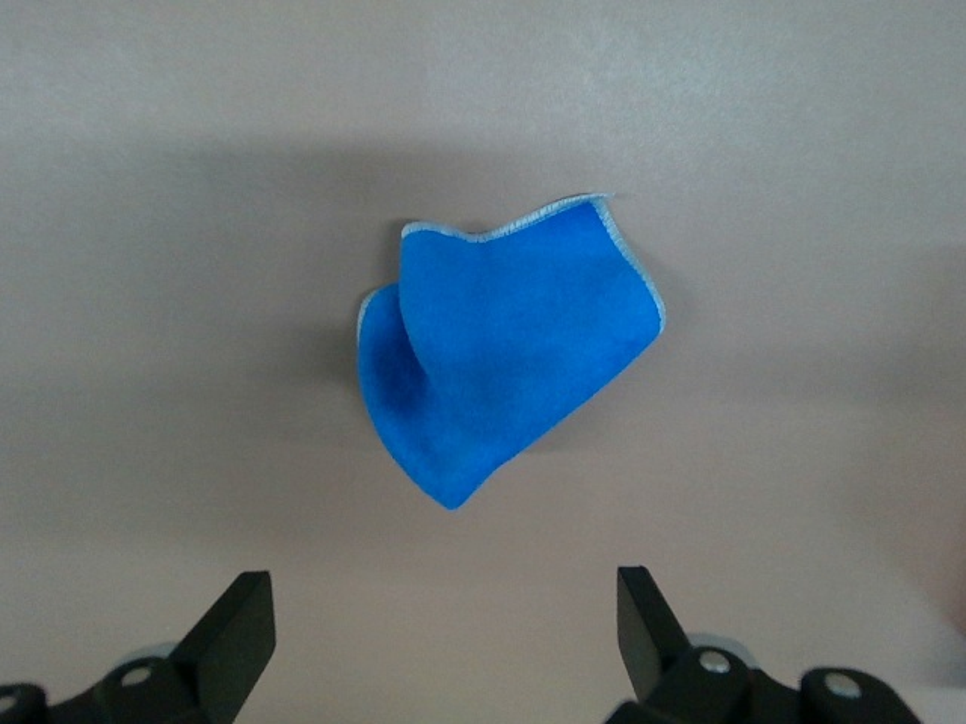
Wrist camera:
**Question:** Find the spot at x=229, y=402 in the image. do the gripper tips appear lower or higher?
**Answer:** lower

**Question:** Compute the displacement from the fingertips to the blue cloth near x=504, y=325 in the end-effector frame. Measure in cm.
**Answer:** 2.2 centimetres to the right, 6.3 centimetres up and 14.7 centimetres forward

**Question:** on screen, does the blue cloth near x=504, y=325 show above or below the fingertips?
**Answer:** above

